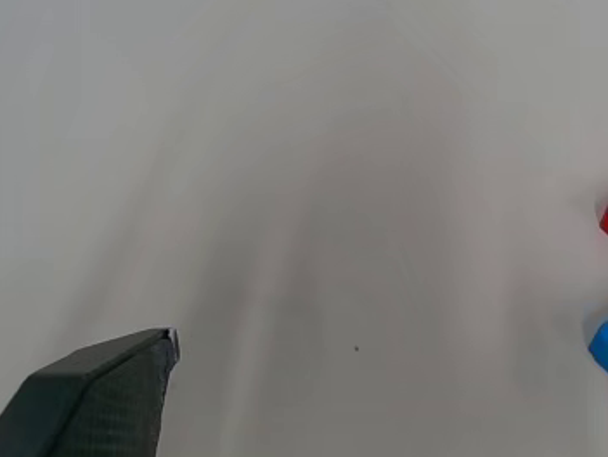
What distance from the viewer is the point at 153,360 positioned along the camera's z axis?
95mm

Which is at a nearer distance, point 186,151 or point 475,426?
point 475,426

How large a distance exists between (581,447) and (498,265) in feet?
0.194

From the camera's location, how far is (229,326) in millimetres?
183

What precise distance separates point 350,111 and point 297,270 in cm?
7.6

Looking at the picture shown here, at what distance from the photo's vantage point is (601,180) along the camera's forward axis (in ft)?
0.710

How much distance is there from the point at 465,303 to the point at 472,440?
42 mm

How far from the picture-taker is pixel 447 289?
19.0 cm

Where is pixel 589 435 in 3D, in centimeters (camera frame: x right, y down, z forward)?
(6.9, 5.0, 15.6)

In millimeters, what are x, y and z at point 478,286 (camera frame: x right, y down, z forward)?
(50, 16, 190)

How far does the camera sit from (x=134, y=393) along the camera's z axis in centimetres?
8.8

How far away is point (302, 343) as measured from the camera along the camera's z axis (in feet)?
0.586

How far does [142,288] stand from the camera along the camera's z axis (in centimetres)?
19.2

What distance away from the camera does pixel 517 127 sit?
0.780 ft

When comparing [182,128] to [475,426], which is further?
[182,128]

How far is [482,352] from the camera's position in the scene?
17.5cm

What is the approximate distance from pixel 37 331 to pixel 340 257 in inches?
3.32

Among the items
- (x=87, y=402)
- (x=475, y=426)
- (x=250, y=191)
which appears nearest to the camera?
(x=87, y=402)

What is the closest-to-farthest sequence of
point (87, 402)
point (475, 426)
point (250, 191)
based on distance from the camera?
point (87, 402), point (475, 426), point (250, 191)

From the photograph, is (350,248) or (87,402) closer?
(87,402)

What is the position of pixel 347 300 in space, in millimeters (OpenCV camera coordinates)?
(12, 20, 188)

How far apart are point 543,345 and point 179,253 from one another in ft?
0.345

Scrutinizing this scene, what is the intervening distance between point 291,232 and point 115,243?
51 mm
